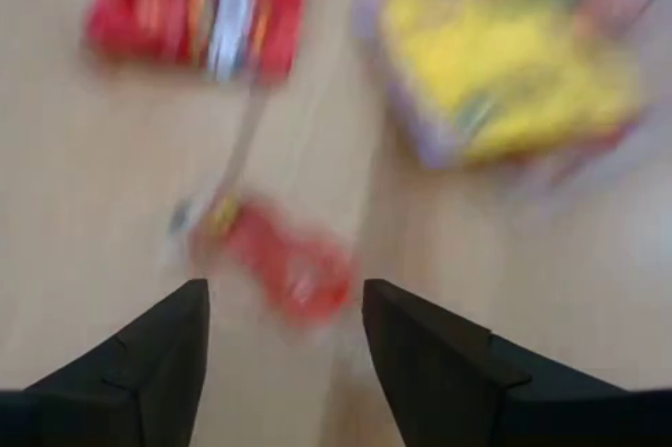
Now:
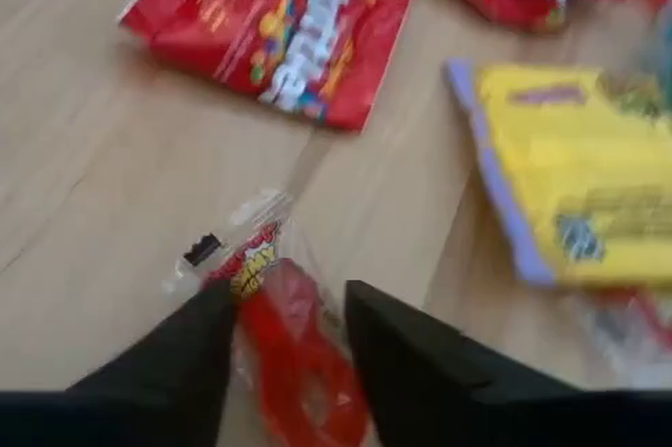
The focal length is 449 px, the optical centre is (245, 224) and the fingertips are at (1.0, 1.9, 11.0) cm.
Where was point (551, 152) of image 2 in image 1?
[445, 55]
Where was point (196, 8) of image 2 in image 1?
[135, 11]
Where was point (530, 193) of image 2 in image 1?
[432, 92]
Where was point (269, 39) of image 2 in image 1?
[197, 25]
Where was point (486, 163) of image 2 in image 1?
[395, 78]
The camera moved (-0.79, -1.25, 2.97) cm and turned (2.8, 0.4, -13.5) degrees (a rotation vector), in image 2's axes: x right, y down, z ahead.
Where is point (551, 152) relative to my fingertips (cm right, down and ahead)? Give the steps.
Same point in image 1: (445, 55)
Lens distortion: small
With the camera's turn undone = (445, 55) rotated by (-2.8, -0.4, 13.5) degrees = (469, 130)
Disparity in x = 469 - 551 = -82 px
Pixels from centre = 469 - 245 = 224 px
Depth = (focal length * move right - pixels from centre * move ahead) / disparity = (449 * (-0.79) - 224 * 2.97) / (-82) = (-354.71 - 665.28) / (-82) = -1019.99 / (-82) = 12.4 cm
Right of the camera = (x - centre x) * depth / focal length = (551 - 245) * 12.4 / 449 = 8.5 cm
Down from the camera = (y - centre y) * depth / focal length = (152 - 224) * 12.4 / 449 = -2.0 cm
From the fingertips = (right, down, depth) - fingertips = (8.5, -2.0, 12.4) - (1.0, 1.9, 11.0) = (7.5, -3.9, 1.4) cm
Between the fingers? no
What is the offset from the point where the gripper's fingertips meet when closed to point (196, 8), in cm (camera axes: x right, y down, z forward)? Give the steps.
Same point in image 1: (135, 11)
Lens distortion: small
With the camera's turn undone = (135, 11) rotated by (-2.8, -0.4, 13.5) degrees = (183, 17)
Disparity in x = 183 - 196 = -13 px
Pixels from centre = 183 - 245 = -62 px
Depth = (focal length * move right - pixels from centre * move ahead) / disparity = (449 * (-0.79) - (-62) * 2.97) / (-13) = (-354.71 - (-184.14)) / (-13) = -170.57 / (-13) = 13.1 cm
Right of the camera = (x - centre x) * depth / focal length = (196 - 245) * 13.1 / 449 = -1.4 cm
Down from the camera = (y - centre y) * depth / focal length = (8 - 224) * 13.1 / 449 = -6.3 cm
From the fingertips = (right, down, depth) - fingertips = (-1.4, -6.3, 13.1) - (1.0, 1.9, 11.0) = (-2.4, -8.2, 2.1) cm
Between the fingers? no
